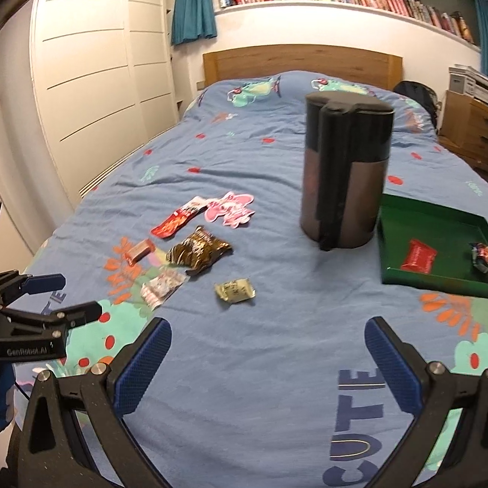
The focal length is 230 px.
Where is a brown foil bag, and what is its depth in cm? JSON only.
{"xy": [199, 252], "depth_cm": 34.3}
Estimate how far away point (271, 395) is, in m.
0.22
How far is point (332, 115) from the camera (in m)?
0.20
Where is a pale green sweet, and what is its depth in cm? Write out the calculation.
Position in the image: (235, 289)
Edge pixels: (217, 295), (253, 287)
Size in the image = √((253 - 217)² + (295 - 287)²) = 37 px
Actual size ≈ 5.0 cm
Depth = focal length · actual size / size in the image = 230 · 5.0 / 37 = 31.1 cm
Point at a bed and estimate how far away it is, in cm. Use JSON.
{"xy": [274, 357], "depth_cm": 24.9}
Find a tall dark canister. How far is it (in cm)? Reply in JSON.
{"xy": [343, 169], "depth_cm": 23.9}
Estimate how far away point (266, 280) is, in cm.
33.0
